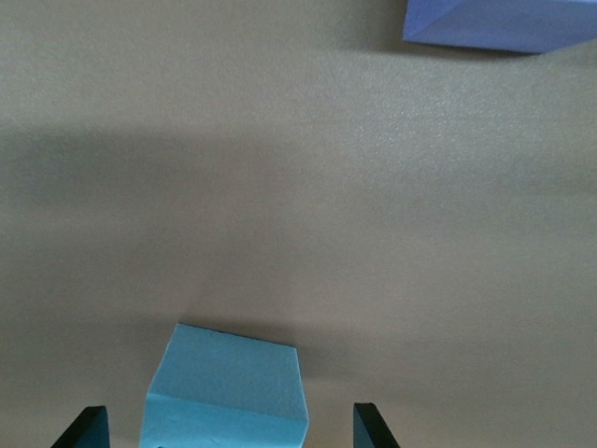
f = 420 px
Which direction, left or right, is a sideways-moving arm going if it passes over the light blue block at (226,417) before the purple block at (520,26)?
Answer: right
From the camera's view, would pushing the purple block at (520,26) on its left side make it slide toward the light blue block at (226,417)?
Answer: no
